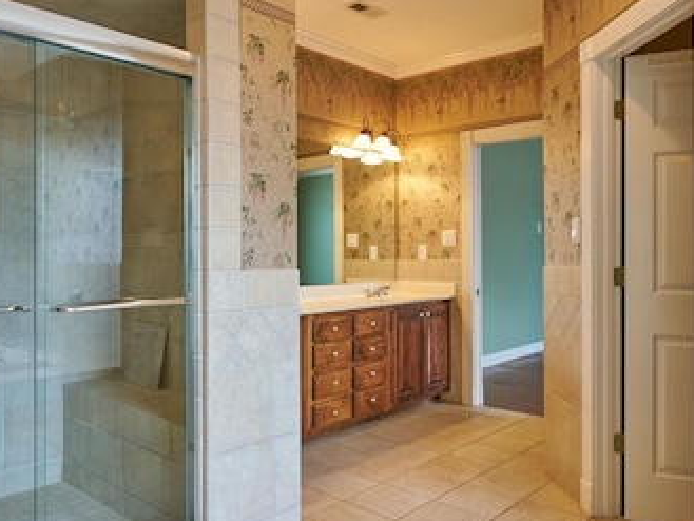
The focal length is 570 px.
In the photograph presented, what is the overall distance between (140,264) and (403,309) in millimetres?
2323

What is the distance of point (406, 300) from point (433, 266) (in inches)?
23.8

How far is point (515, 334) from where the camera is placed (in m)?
6.76

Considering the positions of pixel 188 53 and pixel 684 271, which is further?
pixel 684 271

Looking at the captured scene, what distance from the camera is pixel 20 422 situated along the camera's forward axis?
256cm

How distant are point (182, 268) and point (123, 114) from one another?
31.0 inches

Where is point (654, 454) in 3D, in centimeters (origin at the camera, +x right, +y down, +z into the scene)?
(136, 87, 263)

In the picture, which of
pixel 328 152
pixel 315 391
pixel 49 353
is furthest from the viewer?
pixel 328 152

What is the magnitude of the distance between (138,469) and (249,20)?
1944 mm

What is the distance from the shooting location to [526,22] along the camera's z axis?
401 cm

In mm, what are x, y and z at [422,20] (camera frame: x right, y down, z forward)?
(490, -1600, 3899)

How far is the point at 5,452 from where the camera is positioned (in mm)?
2514

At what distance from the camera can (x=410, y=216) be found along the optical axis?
495cm

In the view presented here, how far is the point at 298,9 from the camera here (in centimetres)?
368

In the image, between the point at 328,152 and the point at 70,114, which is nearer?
the point at 70,114

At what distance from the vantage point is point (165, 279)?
7.59ft

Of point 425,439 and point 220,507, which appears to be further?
point 425,439

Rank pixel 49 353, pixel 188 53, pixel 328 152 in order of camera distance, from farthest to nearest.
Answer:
pixel 328 152 > pixel 49 353 > pixel 188 53

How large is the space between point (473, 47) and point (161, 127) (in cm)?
293

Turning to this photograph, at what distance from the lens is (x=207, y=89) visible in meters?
2.11

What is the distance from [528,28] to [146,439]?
3.63 metres

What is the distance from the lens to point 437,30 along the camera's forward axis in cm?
410

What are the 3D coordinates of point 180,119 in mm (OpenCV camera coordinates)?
(-659, -552, 2215)
